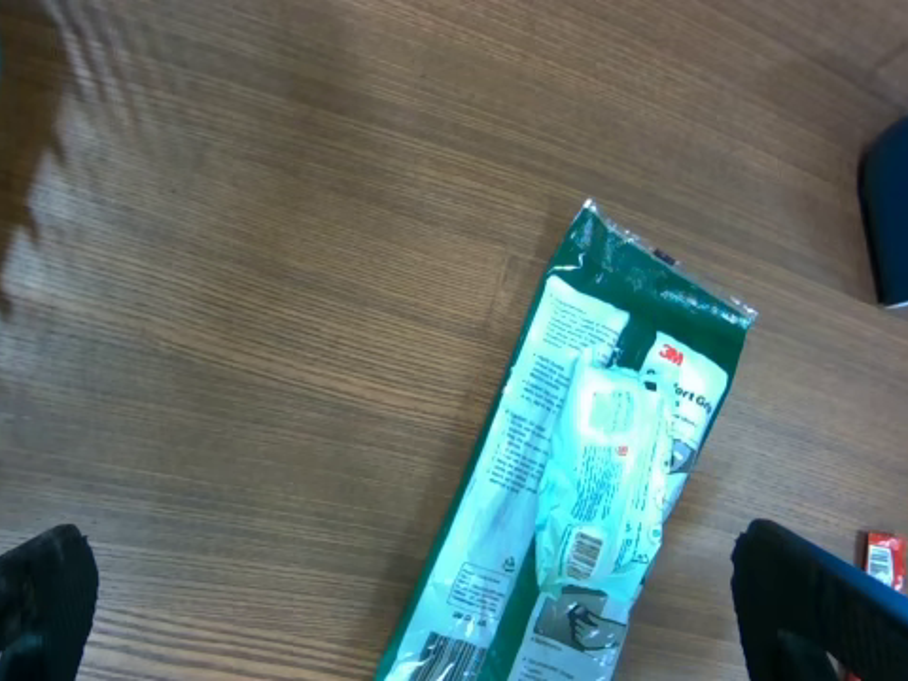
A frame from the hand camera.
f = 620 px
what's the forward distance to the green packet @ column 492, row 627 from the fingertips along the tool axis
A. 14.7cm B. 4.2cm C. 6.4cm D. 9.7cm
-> A.
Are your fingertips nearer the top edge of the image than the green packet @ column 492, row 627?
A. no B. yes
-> B.
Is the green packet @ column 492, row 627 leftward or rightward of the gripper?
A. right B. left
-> A.
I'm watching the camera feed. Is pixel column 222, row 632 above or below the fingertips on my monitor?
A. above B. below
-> B.
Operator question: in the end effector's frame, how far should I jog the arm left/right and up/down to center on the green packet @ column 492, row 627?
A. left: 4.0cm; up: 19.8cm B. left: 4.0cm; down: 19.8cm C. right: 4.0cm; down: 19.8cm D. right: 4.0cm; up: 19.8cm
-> C.
